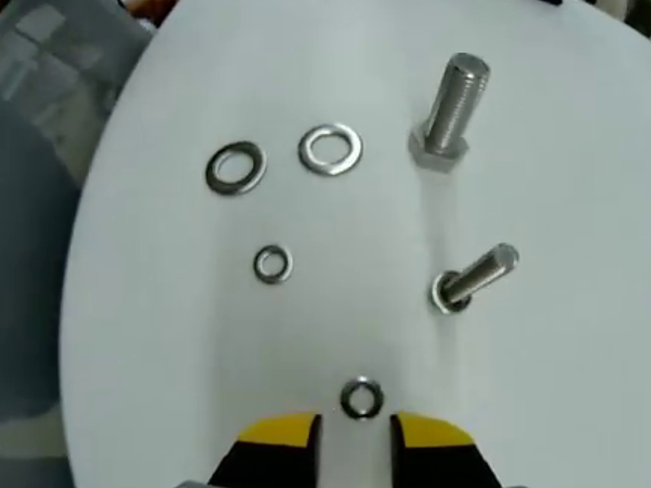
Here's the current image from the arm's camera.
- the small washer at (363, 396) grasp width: 2 centimetres
